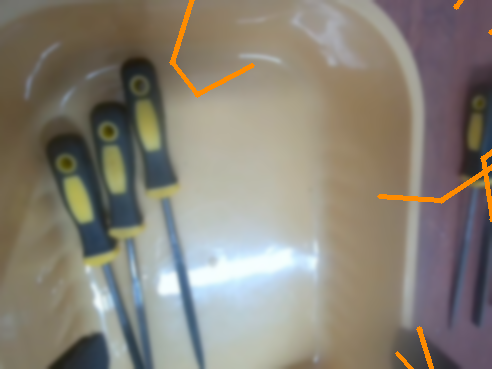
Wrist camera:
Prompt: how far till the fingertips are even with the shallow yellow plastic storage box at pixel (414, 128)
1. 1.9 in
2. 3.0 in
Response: 1

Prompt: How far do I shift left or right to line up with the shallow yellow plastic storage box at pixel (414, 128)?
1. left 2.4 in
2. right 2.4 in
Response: 2

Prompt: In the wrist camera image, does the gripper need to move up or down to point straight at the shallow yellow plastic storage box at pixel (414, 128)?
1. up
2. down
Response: 1

